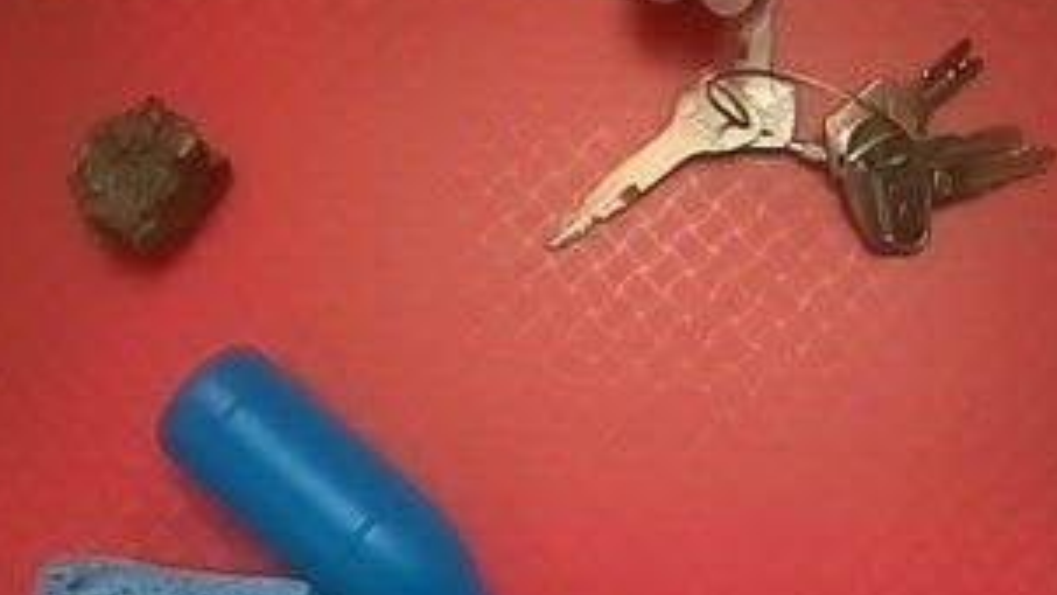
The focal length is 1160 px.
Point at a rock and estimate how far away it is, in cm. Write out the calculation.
Position in the image: (145, 180)
Edge pixels: (92, 127), (194, 229)
Apparent size = √((194 − 92)² + (229 − 127)²) = 144 px
Actual size ≈ 3.4 cm
Depth = focal length × actual size ÷ apparent size = 1160 × 3.4 ÷ 144 = 27.4 cm
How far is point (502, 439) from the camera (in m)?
0.30
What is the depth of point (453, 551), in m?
0.28
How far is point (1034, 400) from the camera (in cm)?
29.8
